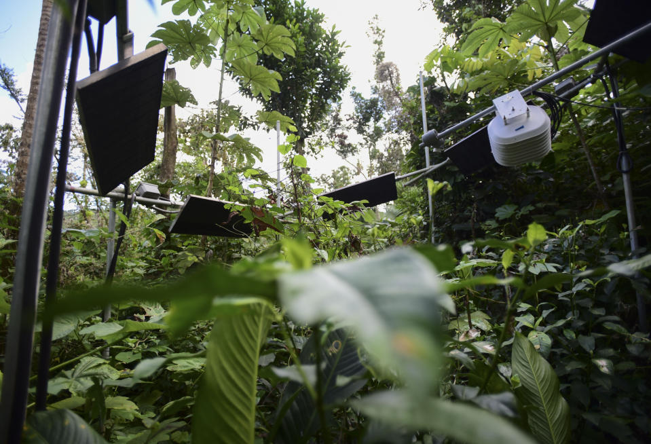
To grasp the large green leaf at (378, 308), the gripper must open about 7.8 centimeters.
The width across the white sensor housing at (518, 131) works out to 20.7 centimeters.
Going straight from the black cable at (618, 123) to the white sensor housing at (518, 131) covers 28.7 centimeters.
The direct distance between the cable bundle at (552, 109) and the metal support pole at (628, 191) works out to 45.5 centimeters.
